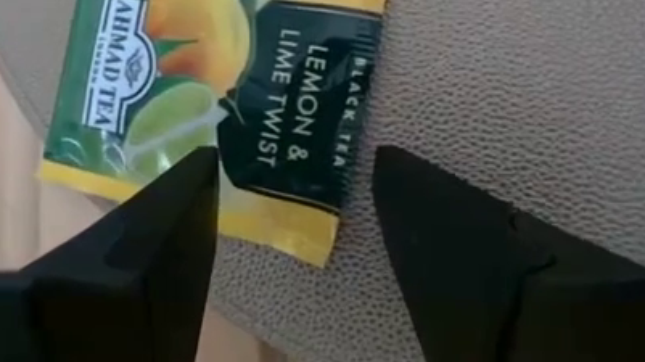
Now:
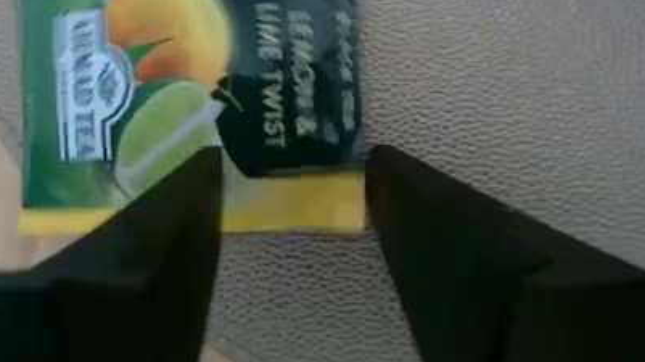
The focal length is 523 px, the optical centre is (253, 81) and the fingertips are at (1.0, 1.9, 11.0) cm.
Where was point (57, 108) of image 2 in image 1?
[88, 76]
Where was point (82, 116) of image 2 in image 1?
[106, 90]
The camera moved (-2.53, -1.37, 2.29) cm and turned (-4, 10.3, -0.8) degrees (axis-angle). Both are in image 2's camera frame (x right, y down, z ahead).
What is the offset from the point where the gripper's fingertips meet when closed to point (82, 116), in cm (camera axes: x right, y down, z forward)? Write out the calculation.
Match in image 1: (106, 90)
Lens distortion: small
Without the rotation = (106, 90) rotated by (4, -10.3, 0.8) degrees = (-2, 50)
Disparity in x = -2 - 82 = -84 px
Pixels from centre = -2 - 253 = -255 px
Depth = (focal length * move right - pixels from centre * move ahead) / disparity = (523 * (-2.53) - (-255) * 2.29) / (-84) = (-1323.19 - (-583.95)) / (-84) = -739.24 / (-84) = 8.8 cm
Right of the camera = (x - centre x) * depth / focal length = (82 - 253) * 8.8 / 523 = -2.9 cm
Down from the camera = (y - centre y) * depth / focal length = (116 - 81) * 8.8 / 523 = 0.6 cm
Offset = (right, down, depth) - fingertips = (-2.9, 0.6, 8.8) - (1.0, 1.9, 11.0) = (-3.9, -1.3, -2.2) cm
Between the fingers? no
